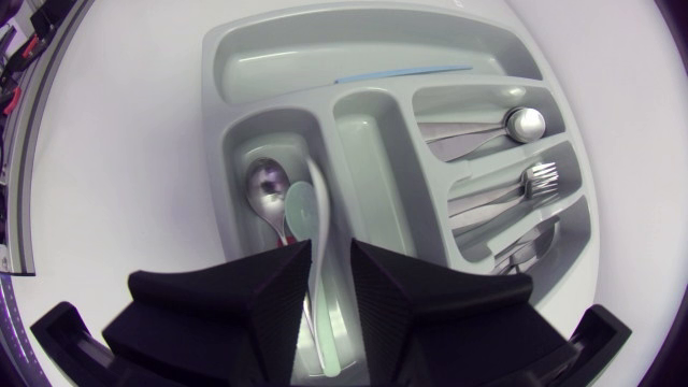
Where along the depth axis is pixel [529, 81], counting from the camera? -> 17.8 centimetres
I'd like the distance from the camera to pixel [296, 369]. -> 12.6 centimetres
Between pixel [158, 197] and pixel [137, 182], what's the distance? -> 2.5 centimetres
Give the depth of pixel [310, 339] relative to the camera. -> 13.7 centimetres
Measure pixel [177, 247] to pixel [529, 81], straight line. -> 34.5 centimetres
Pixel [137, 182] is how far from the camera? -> 13.9 centimetres
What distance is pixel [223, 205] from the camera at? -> 12.1 centimetres
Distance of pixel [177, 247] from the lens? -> 13.7 centimetres
